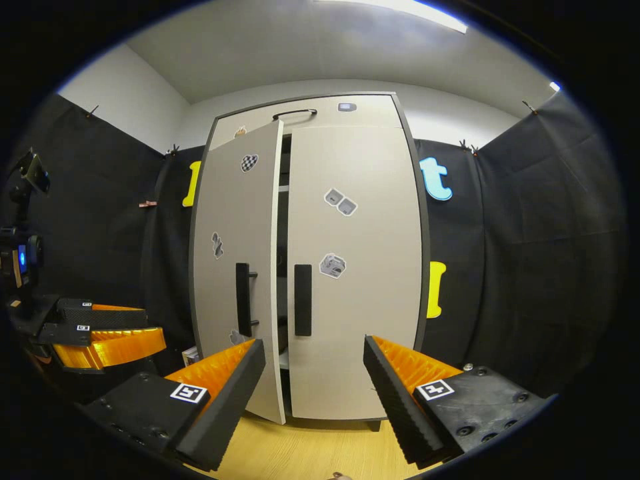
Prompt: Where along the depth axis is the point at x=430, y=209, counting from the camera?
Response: About 0.918 meters.

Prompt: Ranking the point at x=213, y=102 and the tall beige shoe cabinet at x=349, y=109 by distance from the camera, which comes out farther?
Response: The point at x=213, y=102.

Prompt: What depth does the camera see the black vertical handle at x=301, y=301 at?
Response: About 0.304 meters.

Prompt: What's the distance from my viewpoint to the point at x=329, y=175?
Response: About 0.342 meters.

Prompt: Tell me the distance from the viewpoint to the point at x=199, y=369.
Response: About 0.082 meters.

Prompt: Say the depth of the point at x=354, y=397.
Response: About 0.292 meters.

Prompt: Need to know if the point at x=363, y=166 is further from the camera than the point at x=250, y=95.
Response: Nope.

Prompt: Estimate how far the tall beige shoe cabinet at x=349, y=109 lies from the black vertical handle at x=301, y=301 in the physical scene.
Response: About 0.516 meters.

